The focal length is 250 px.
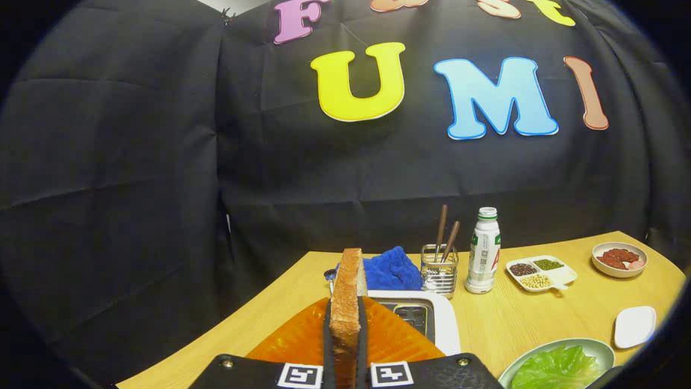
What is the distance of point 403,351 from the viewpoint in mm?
77

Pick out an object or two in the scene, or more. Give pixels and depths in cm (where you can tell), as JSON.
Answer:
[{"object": "white bottle", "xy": [483, 253], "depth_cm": 42.0}, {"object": "white toaster", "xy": [436, 313], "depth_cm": 18.7}, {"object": "blue cloth", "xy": [391, 271], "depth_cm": 47.9}, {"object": "small white dish", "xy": [633, 326]}, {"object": "pale green plate", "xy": [594, 351]}, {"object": "orange mat", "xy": [297, 339], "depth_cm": 8.8}]

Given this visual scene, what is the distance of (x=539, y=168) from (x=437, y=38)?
567mm

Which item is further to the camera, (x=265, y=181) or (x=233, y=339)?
(x=265, y=181)

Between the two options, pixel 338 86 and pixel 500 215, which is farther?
pixel 338 86

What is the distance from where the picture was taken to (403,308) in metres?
0.207

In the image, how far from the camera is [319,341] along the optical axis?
8.8 centimetres

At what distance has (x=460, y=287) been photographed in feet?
1.573

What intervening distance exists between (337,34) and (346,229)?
0.793 metres

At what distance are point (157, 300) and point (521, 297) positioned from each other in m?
0.993

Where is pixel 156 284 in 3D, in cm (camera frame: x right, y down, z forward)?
(-59.5, 31.8, 55.5)

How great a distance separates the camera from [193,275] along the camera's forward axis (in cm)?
70.6

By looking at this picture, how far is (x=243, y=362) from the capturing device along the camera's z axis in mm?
60

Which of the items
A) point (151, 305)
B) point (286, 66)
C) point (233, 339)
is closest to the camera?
point (233, 339)

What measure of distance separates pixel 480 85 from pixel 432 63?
6.58 inches

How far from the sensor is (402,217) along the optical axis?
0.711 meters

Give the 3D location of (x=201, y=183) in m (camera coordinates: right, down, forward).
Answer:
(-0.524, -0.051, 0.786)

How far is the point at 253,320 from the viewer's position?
0.401m
